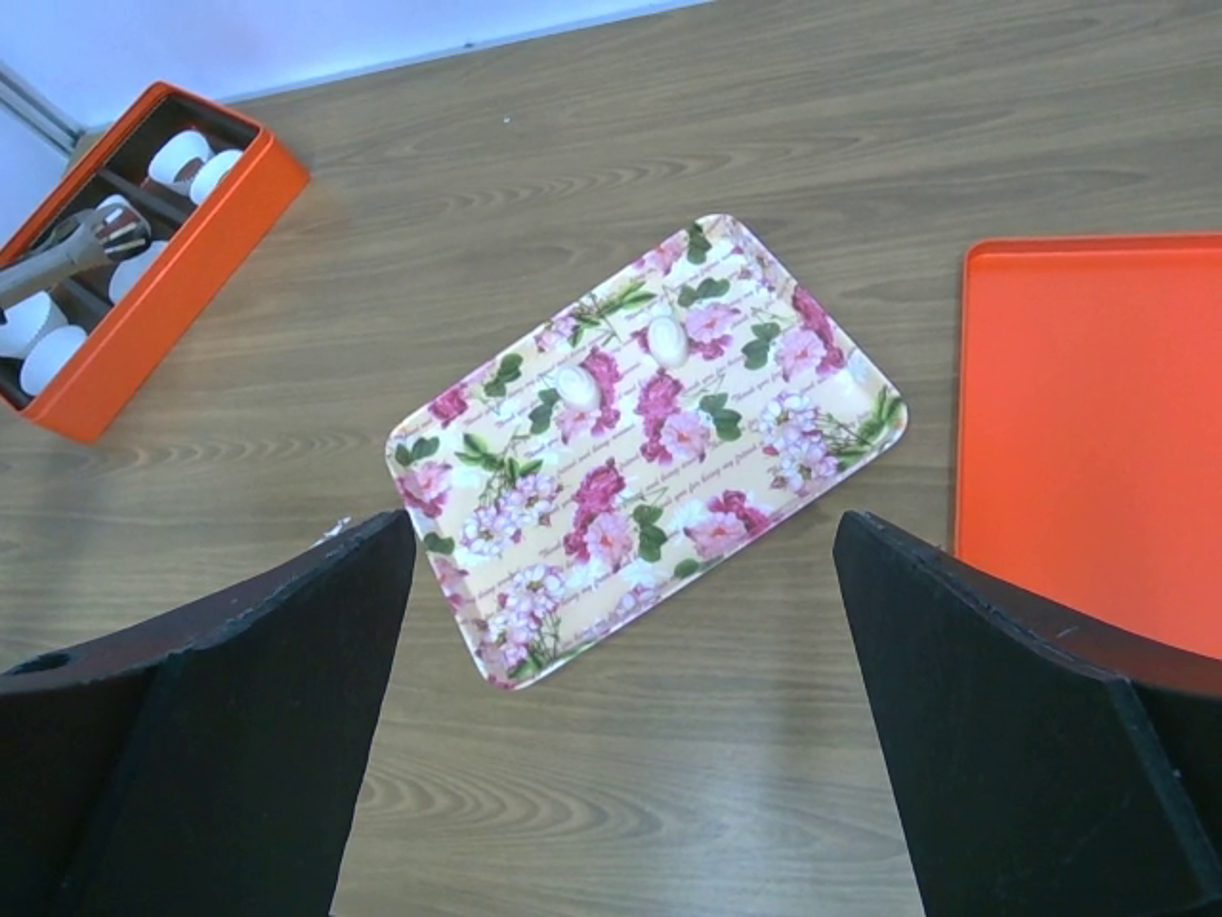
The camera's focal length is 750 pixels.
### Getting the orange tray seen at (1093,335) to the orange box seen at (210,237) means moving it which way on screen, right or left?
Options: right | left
left

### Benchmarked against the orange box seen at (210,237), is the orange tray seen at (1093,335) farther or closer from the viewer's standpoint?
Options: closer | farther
closer

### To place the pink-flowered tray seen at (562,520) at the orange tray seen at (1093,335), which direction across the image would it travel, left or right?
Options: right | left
right

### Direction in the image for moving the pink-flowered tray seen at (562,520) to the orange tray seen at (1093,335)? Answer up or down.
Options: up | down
up

